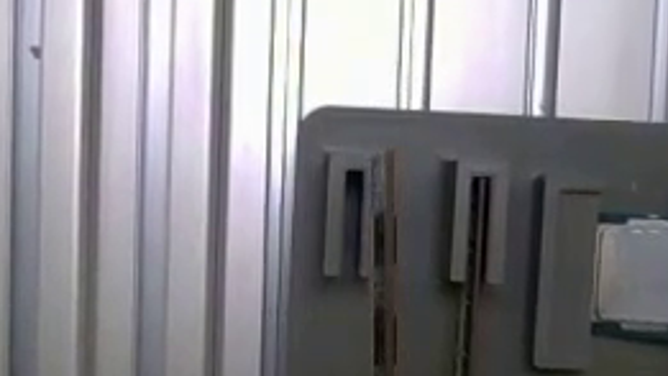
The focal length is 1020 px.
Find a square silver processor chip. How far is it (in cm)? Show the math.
Position in the image: (651, 290)
Edge pixels: (650, 334), (656, 217)
Size in the image = √((656 - 650)² + (334 - 217)²) = 117 px
Physical size ≈ 3.5 cm
Distance = focal length · physical size / size in the image = 1020 · 3.5 / 117 = 30.5 cm
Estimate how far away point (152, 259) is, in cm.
31.1
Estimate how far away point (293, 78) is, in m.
0.308
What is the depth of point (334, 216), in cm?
29.4
